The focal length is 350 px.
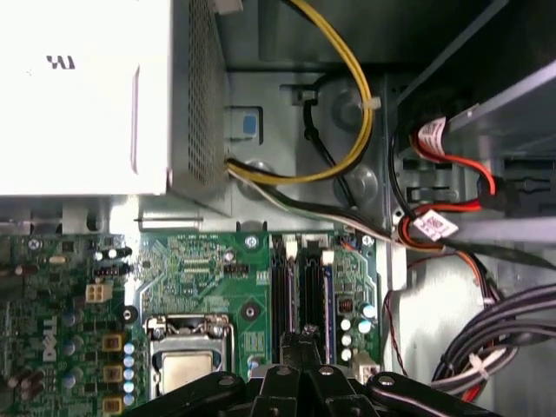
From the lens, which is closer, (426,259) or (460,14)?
(460,14)

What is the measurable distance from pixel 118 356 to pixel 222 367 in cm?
6.3

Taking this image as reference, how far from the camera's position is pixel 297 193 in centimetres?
22.8

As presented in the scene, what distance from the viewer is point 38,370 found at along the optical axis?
20.5 cm

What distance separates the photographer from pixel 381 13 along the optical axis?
0.542 ft

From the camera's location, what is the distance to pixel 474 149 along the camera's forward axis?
20.1 cm

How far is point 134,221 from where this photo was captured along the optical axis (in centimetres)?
21.6

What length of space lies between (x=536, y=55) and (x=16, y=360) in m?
0.295

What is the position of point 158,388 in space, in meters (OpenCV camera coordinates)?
(-0.070, 0.104, 0.203)

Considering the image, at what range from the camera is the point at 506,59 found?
0.127 meters

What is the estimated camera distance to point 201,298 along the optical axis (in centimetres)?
21.2

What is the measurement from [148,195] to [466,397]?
0.174 m

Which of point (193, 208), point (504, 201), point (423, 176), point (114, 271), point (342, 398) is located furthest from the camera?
point (423, 176)

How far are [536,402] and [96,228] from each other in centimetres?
31.7

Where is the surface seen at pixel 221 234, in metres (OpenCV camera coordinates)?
(-0.034, 0.014, 0.215)

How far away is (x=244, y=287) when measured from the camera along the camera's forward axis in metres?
0.213

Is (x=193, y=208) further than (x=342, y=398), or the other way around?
(x=193, y=208)

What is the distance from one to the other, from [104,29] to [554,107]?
0.155 m

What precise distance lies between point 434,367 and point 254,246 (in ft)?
0.489

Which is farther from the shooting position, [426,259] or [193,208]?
[426,259]

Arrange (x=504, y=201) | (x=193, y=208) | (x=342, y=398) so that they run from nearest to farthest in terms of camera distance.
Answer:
(x=342, y=398) < (x=193, y=208) < (x=504, y=201)

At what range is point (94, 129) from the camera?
0.074 meters

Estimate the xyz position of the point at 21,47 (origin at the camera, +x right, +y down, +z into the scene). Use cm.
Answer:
(-5.6, -3.6, 7.4)
